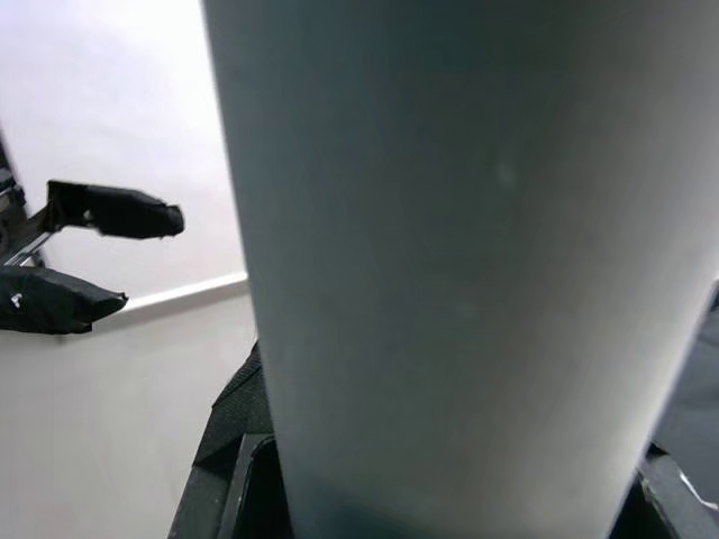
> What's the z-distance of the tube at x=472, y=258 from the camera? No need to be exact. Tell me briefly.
Maybe 5 centimeters.
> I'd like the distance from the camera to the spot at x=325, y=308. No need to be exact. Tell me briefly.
About 5 centimeters from the camera.
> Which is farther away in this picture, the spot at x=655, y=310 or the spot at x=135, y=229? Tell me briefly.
Farther: the spot at x=135, y=229
